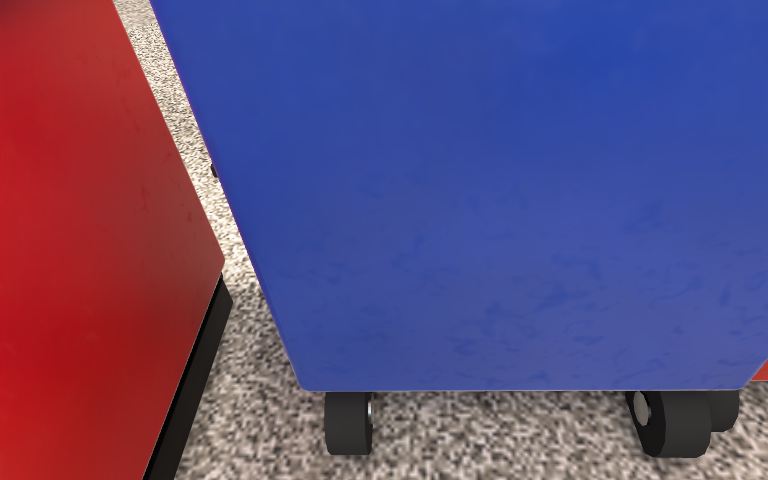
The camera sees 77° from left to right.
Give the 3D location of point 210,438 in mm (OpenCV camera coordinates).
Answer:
(-340, 388, 945)

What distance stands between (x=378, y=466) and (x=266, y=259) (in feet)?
1.688

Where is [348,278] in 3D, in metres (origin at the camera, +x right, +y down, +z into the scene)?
(-0.043, 0.047, 0.589)

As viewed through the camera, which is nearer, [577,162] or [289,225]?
[577,162]

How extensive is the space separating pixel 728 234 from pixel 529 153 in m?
0.250

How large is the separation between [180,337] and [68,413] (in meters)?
0.283

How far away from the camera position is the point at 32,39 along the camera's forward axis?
565mm

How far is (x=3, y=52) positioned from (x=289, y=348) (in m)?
0.489

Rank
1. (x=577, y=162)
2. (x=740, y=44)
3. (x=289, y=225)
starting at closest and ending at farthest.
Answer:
(x=740, y=44)
(x=577, y=162)
(x=289, y=225)

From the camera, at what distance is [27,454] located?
1.775 ft

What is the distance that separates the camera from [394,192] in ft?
1.623

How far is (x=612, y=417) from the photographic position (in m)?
0.912

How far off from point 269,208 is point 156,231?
0.398 metres

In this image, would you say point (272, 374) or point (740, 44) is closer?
point (740, 44)

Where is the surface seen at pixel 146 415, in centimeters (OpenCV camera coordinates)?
(-37.9, 28.0, 77.1)

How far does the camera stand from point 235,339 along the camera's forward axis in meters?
1.112

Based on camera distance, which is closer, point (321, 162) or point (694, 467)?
point (321, 162)

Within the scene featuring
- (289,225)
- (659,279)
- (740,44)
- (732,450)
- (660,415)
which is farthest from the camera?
(732,450)

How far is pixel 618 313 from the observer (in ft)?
2.019

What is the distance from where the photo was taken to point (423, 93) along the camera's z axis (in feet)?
1.373

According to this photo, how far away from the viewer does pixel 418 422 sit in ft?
3.068

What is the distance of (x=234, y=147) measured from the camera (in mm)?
465

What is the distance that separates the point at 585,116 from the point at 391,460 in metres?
0.709
